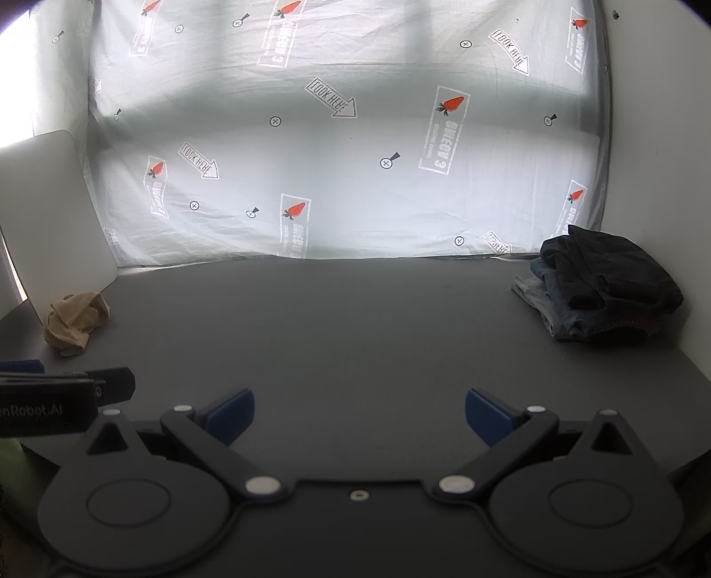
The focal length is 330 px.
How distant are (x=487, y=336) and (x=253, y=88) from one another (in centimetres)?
80.8

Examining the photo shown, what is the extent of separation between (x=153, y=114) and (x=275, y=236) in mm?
552

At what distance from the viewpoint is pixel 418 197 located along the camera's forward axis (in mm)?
812

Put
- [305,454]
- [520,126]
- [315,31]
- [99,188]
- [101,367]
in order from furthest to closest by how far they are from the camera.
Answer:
[99,188]
[520,126]
[315,31]
[101,367]
[305,454]

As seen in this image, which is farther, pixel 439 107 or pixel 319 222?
pixel 319 222

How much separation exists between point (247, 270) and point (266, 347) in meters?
0.38

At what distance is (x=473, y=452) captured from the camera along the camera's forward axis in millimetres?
390

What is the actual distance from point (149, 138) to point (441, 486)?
109.2cm

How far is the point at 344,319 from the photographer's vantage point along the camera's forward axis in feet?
2.21

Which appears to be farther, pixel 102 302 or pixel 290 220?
pixel 290 220

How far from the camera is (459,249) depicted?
926 mm

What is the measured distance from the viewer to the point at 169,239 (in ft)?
3.05

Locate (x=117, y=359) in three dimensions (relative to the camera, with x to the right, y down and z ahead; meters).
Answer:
(-0.508, 0.104, 0.549)

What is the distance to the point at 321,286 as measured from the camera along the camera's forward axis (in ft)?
2.64

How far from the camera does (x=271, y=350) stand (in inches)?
23.17

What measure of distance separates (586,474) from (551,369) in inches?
21.91

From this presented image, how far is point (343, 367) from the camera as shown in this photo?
0.55m

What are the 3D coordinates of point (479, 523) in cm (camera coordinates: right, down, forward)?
(2.0, 3.6, 4.6)

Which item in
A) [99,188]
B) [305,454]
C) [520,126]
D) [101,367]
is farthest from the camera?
[99,188]

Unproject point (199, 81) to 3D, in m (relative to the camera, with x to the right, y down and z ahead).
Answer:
(-0.441, -0.616, 0.662)

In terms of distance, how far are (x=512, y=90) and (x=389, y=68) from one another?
0.32m

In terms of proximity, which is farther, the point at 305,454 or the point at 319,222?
the point at 319,222

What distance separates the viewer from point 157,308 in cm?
72.6
